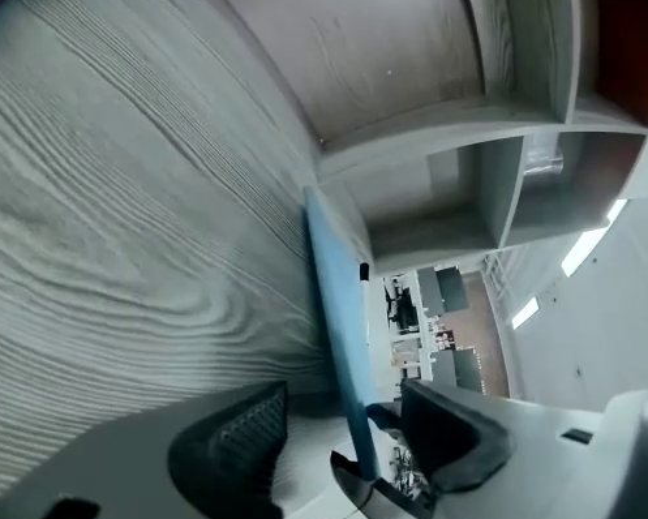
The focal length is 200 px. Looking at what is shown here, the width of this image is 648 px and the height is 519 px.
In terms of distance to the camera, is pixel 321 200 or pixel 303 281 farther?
pixel 321 200

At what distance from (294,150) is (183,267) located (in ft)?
0.628

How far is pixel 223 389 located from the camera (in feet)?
0.262

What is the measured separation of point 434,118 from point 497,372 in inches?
219.46

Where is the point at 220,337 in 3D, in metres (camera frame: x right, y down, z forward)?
(-0.053, 0.038, 0.090)

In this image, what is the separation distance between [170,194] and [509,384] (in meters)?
5.793

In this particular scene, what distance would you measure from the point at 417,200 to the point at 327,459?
0.470m

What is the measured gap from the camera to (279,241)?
0.156m

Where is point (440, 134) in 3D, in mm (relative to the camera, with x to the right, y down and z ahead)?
(133, -155, 196)

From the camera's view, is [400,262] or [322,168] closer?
[322,168]

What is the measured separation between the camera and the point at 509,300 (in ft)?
11.064

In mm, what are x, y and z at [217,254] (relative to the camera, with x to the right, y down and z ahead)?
(-59, -4, 103)

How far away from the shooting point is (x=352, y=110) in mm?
282

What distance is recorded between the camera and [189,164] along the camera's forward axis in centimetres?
9.8

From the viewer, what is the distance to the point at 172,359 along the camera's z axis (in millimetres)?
66

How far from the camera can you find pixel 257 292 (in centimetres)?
12.1

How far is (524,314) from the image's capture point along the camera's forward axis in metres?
2.325

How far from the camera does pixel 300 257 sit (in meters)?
0.177

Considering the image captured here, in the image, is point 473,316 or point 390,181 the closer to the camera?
point 390,181

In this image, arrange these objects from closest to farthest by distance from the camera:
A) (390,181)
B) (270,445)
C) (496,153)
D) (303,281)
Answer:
(270,445)
(303,281)
(496,153)
(390,181)

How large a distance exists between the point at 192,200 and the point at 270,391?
10.3 centimetres

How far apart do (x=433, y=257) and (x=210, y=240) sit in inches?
16.11

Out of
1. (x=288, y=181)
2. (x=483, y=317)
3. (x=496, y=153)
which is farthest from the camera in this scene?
(x=483, y=317)
